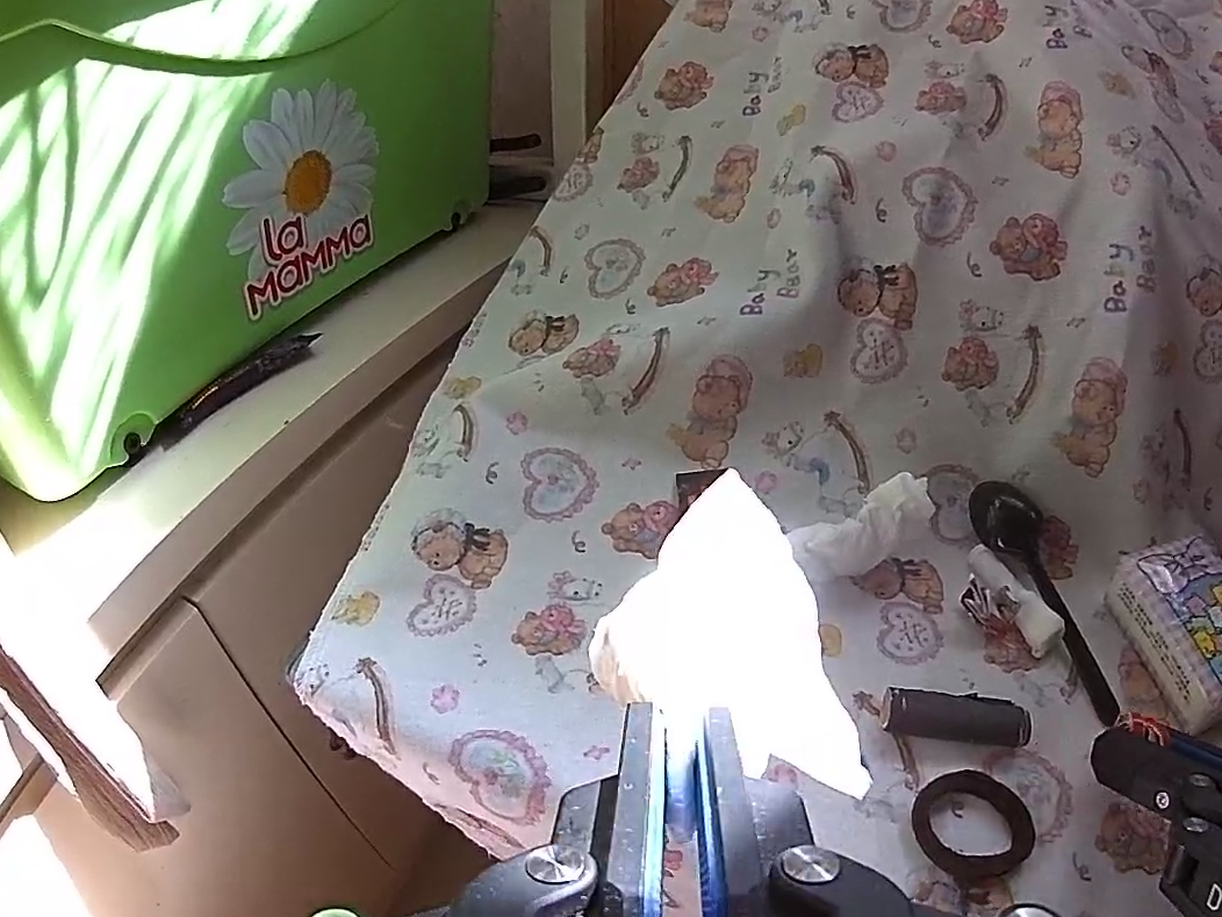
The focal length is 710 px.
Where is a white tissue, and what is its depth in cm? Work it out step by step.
Position in the image: (721, 622)
Edges: (655, 570), (856, 732)
Size in the image = sqrt((856 - 655)**2 + (732 - 570)**2) = 258 px
Physical size ~ 5.5 cm
Depth = focal length * physical size / size in the image = 710 * 5.5 / 258 = 15.1 cm
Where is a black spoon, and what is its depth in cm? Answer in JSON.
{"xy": [1006, 516], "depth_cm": 27.2}
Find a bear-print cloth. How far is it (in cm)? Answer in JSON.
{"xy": [1006, 149], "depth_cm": 26.2}
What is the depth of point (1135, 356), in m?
0.24
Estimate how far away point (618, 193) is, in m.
0.35
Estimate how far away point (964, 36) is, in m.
0.27
